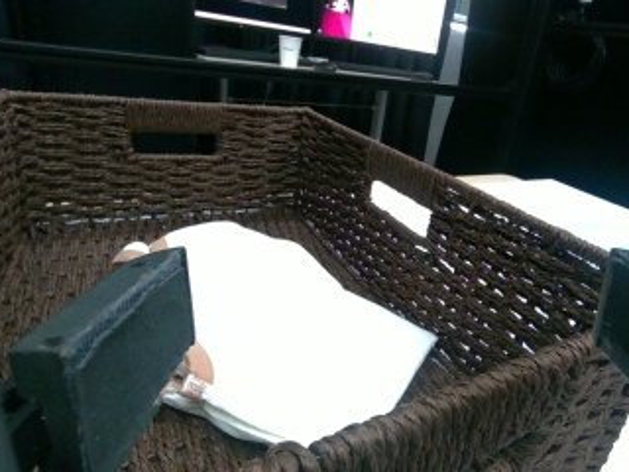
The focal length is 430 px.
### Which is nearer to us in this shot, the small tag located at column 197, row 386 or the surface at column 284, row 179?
small tag located at column 197, row 386

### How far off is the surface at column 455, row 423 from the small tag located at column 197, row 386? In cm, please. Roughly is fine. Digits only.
14

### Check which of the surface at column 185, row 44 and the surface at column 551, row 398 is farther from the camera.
surface at column 185, row 44

